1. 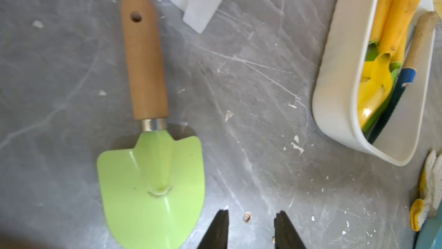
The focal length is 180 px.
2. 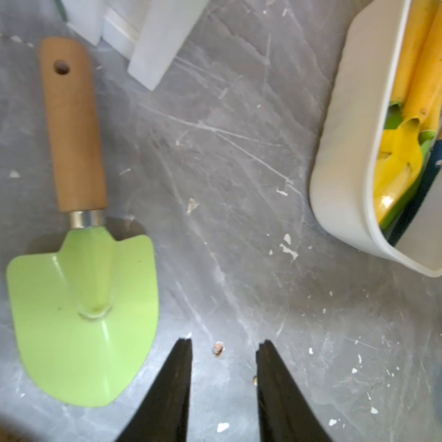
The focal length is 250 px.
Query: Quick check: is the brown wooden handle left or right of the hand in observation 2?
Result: left
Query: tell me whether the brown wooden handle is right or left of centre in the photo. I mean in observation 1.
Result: left
